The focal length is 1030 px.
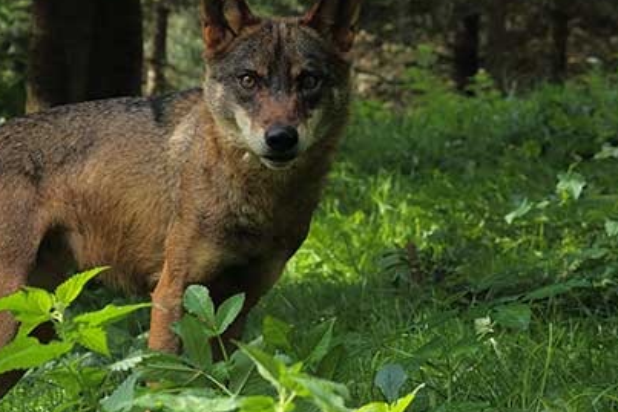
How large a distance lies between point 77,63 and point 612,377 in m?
4.59

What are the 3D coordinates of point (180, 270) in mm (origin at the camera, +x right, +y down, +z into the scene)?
(-521, 260, 4144)

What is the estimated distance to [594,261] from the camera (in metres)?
5.54

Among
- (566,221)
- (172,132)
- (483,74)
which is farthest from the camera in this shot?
(483,74)

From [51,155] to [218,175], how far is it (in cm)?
77

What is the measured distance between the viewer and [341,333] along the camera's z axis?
16.9 feet

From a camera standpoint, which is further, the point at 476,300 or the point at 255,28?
the point at 476,300

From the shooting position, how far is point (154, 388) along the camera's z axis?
272cm

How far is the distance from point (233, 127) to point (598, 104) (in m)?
6.32

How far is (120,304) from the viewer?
5915mm

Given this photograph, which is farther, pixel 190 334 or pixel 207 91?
pixel 207 91

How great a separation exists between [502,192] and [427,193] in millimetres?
587

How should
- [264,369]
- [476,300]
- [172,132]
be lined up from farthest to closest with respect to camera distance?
[476,300] > [172,132] > [264,369]

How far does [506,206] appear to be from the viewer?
765 cm

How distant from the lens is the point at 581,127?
919 centimetres

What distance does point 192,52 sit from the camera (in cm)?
2238

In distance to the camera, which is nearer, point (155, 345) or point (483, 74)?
point (155, 345)

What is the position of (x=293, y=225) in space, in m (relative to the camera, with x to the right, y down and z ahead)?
(-0.06, 0.08, 4.33)

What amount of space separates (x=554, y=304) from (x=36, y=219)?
2567 millimetres

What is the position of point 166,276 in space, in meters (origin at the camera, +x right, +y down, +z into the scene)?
(-0.58, 0.29, 4.17)

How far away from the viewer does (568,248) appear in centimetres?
631

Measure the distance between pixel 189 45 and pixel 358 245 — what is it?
626 inches

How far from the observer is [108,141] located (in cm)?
457
